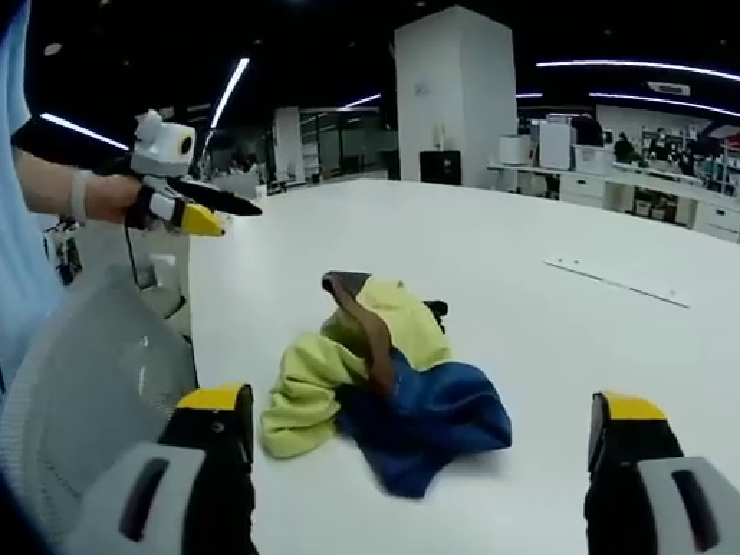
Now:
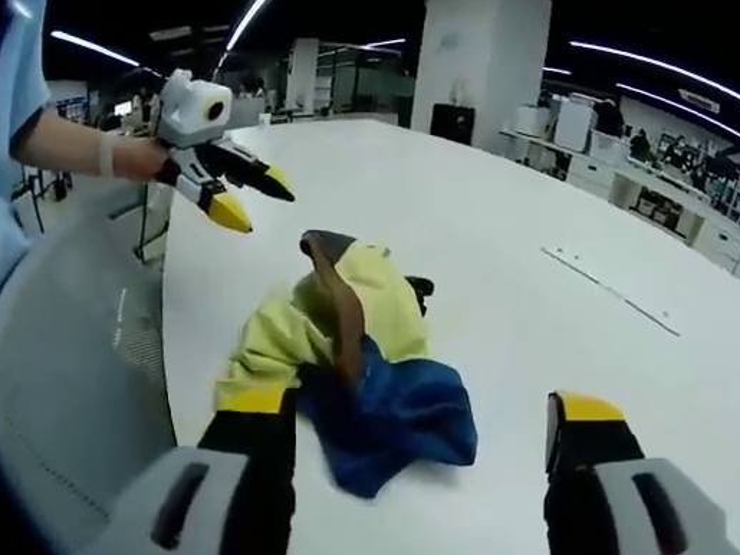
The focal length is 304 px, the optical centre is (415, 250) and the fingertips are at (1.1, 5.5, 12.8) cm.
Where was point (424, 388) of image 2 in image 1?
[454, 384]
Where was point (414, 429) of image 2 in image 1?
[452, 422]
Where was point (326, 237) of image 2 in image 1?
[344, 276]
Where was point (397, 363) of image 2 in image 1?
[425, 370]
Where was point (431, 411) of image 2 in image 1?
[465, 403]
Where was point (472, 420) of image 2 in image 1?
[502, 407]
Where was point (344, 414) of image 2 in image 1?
[382, 422]
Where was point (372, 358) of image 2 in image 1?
[403, 367]
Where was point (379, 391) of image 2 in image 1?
[413, 394]
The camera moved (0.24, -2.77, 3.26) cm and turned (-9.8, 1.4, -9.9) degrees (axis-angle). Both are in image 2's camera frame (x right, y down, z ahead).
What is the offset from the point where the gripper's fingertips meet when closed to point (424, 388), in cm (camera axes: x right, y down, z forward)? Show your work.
Same point in image 1: (454, 384)
Lens distortion: small
With the camera's turn undone = (454, 384) rotated by (9.8, -1.4, 9.9) degrees = (427, 329)
Parallax in y = 329 - 388 = -59 px
Pixels from centre = 329 - 250 = 79 px
Depth = (focal length × move down - pixels from centre × move ahead) / parallax = (304 × (-2.77) - 79 × 3.26) / (-59) = (-842.08 - 257.54) / (-59) = -1099.62 / (-59) = 18.6 cm
Right of the camera ≈ 0.6 cm
Down from the camera ≈ 9.1 cm
From the fingertips = (right, down, depth) - fingertips = (0.6, 9.1, 18.6) - (1.1, 5.5, 12.8) = (-0.5, 3.6, 5.8) cm
Would closing now pinch that exact spot? no
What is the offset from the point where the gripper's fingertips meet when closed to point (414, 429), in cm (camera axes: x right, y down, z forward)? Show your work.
Same point in image 1: (452, 422)
Lens distortion: significant, but it mostly cancels in the depth
With the camera's turn undone = (452, 422) rotated by (9.8, -1.4, 9.9) degrees = (418, 362)
Parallax in y = 362 - 429 = -67 px
Pixels from centre = 362 - 250 = 112 px
Depth = (focal length × move down - pixels from centre × move ahead) / parallax = (304 × (-2.77) - 112 × 3.26) / (-67) = (-842.08 - 365.12) / (-67) = -1207.2 / (-67) = 18.0 cm
Right of the camera ≈ -0.1 cm
Down from the camera ≈ 12.0 cm
From the fingertips = (right, down, depth) - fingertips = (-0.1, 12.0, 18.0) - (1.1, 5.5, 12.8) = (-1.2, 6.5, 5.2) cm
Would closing now pinch that exact spot? no
